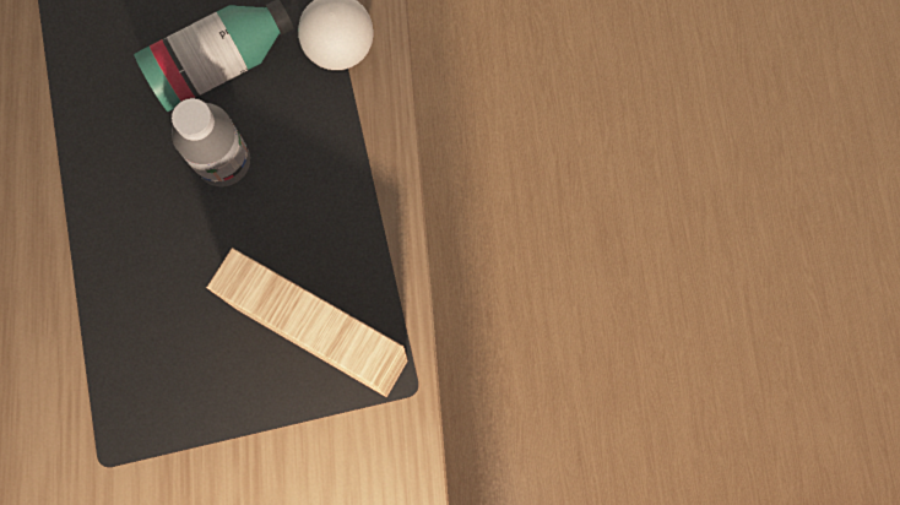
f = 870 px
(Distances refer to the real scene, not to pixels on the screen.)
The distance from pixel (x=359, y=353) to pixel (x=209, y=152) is 21.0 cm.
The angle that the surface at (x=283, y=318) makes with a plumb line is 90 degrees.
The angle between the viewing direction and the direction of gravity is 13 degrees.
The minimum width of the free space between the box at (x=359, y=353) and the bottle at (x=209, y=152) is 8.8 cm.
